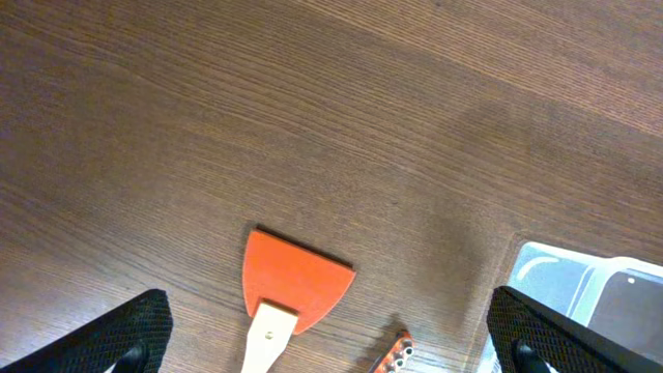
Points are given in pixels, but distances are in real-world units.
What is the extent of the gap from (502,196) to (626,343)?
7.06 inches

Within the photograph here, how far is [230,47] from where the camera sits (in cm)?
28.8

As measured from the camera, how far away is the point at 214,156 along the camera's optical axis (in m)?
0.29

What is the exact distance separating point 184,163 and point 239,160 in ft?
0.16

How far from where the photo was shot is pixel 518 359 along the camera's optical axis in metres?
0.08

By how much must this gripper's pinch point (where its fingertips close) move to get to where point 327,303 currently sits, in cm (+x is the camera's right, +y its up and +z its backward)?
(-0.3, -6.8, -19.9)

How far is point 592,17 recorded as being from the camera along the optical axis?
288 millimetres

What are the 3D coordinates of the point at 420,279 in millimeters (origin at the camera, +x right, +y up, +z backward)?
(78, -82, -300)

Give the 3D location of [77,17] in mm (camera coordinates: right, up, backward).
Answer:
(-220, 146, -286)

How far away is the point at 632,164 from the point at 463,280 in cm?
18.2

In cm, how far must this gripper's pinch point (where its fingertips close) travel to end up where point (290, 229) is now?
20.5

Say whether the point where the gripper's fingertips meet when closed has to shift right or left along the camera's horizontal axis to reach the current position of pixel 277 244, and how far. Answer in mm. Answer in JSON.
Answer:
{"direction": "left", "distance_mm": 47}

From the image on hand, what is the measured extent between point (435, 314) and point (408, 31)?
0.25 m

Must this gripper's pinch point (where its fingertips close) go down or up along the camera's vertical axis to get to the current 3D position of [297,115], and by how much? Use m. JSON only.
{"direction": "up", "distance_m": 0.096}

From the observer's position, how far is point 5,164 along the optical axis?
29.3 centimetres

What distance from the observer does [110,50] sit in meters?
0.29

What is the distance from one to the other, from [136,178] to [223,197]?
78 mm

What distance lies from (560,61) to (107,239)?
1.409 feet

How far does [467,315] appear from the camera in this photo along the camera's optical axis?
303 millimetres

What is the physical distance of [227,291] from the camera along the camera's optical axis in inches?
11.81

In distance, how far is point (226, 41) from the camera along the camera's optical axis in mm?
288

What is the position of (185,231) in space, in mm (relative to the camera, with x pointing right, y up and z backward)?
(-130, -39, -297)
